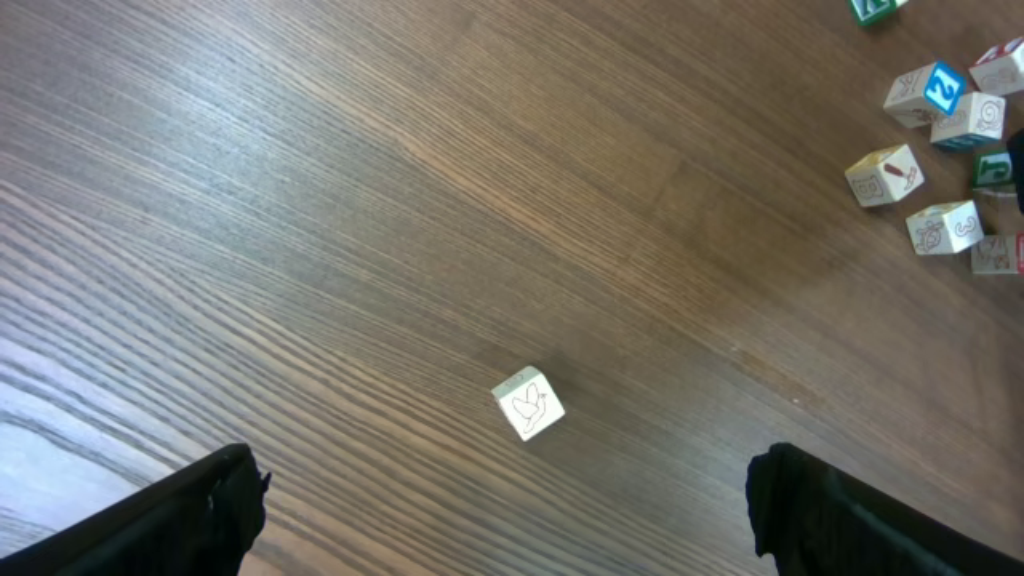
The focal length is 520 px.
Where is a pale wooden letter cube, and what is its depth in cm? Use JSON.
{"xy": [884, 176], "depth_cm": 35.5}
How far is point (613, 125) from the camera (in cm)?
34.1
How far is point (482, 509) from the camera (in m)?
0.327
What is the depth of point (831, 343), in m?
0.382
